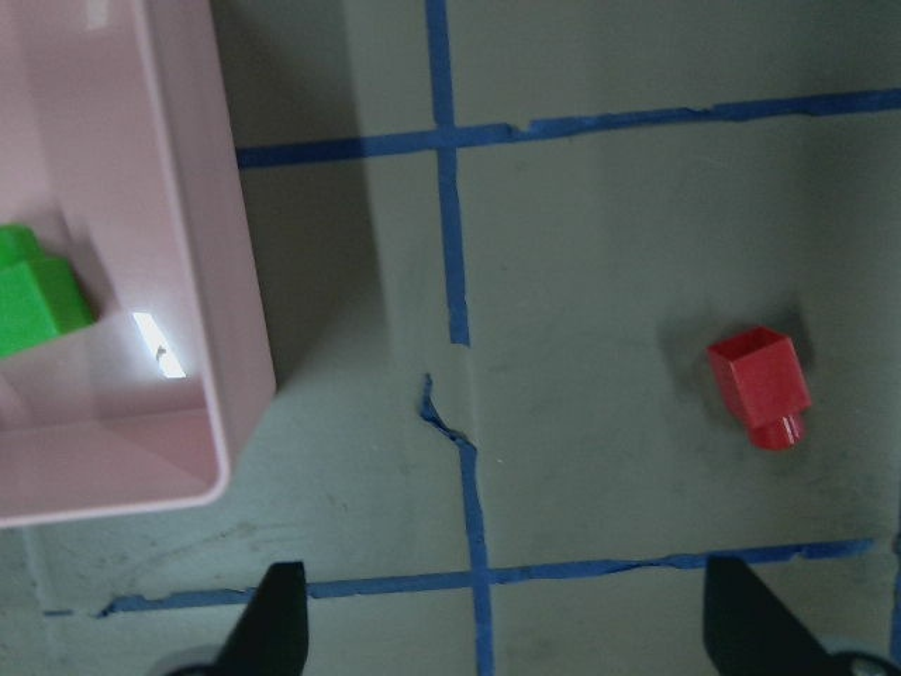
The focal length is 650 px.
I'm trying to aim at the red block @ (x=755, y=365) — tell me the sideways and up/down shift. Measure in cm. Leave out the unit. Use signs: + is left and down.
[-13.2, -2.7]

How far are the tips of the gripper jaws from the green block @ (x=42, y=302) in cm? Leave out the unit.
26.1

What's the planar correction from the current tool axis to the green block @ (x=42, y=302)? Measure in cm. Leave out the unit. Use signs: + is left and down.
[20.4, -5.8]

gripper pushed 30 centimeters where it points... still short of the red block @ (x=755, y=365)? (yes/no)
No.

